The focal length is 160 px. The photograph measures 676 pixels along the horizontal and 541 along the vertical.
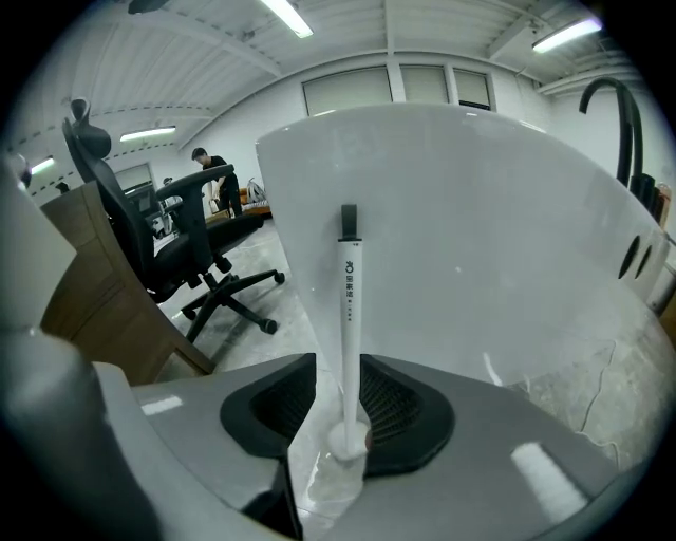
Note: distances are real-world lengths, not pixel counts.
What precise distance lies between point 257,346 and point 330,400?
0.356 metres

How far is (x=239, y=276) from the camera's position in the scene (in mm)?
1083

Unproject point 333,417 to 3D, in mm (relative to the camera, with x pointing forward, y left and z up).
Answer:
(342, 14, -393)

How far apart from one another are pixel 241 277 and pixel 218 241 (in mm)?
715

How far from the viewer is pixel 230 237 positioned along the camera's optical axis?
1.539 feet

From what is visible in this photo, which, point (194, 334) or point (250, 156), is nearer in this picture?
point (194, 334)

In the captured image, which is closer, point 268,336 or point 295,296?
point 268,336

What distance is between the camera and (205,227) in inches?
14.90

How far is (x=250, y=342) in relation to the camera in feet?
1.884

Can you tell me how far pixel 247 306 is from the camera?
0.769 meters

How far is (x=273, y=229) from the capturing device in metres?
2.055

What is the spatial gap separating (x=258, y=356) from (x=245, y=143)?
157.54 inches

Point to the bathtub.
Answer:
[475, 243]

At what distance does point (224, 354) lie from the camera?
1.737 ft

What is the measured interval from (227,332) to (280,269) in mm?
541

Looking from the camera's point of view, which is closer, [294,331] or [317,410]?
[317,410]

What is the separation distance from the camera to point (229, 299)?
0.635 metres

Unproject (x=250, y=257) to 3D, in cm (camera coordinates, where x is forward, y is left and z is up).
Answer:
(135.7, 81.1, 14.9)
